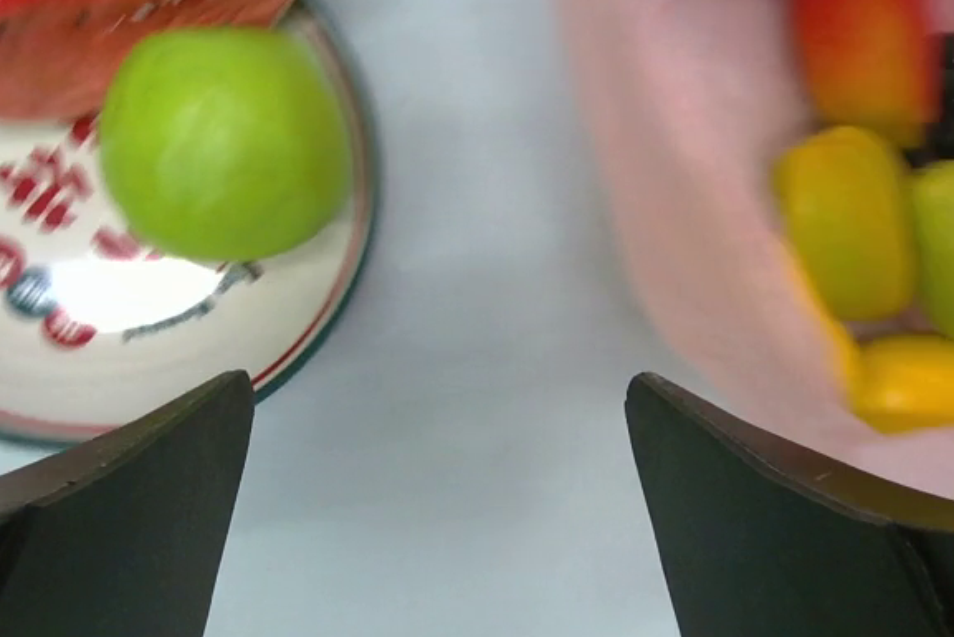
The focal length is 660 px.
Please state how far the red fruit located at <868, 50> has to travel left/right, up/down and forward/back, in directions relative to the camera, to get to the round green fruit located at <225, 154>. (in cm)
Left: 25.9 centimeters, down: 7.0 centimeters, back: 10.0 centimeters
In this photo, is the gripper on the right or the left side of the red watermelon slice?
Right
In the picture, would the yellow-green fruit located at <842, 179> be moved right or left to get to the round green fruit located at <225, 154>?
Left
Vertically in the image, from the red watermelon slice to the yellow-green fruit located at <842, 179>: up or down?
Down
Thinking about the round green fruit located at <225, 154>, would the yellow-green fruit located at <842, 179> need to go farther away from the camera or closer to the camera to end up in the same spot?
Closer
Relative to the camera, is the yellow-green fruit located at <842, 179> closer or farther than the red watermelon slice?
Farther
